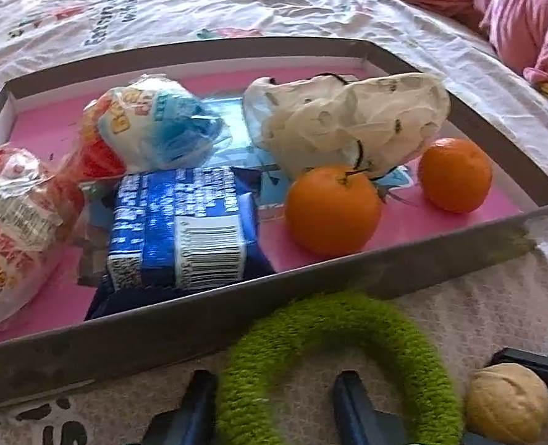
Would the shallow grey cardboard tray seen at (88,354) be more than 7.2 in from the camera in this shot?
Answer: no
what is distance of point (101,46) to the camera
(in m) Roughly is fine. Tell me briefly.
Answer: The z-distance from the camera to point (101,46) is 0.33 m.
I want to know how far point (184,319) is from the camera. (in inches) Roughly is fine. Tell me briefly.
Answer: The distance between the lens and point (184,319) is 4 in.
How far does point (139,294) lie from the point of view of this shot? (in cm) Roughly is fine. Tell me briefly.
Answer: Along the camera's viewing axis, point (139,294) is 11 cm out.
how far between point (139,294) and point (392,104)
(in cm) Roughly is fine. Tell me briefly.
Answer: Taking depth into account, point (139,294) and point (392,104) are 12 cm apart.
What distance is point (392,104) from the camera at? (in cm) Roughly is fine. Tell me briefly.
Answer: In this image, the depth of point (392,104) is roughly 15 cm.
